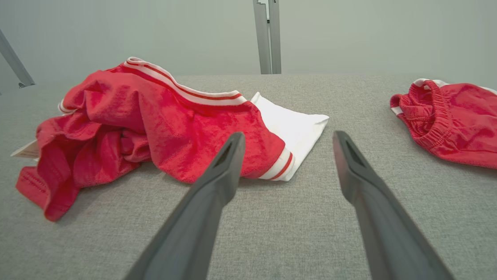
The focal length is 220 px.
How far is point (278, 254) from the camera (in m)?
0.171
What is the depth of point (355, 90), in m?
0.383
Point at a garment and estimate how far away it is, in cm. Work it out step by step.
Location: (137, 119)
Edge pixels: (39, 148), (258, 110)
Apparent span = sqrt((258 - 39)**2 + (148 - 110)**2) = 222 px
True span ~ 20.4 cm
Distance from the camera = focal length * true span / apparent span = 220 * 20.4 / 222 = 20.2 cm
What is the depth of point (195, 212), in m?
0.066
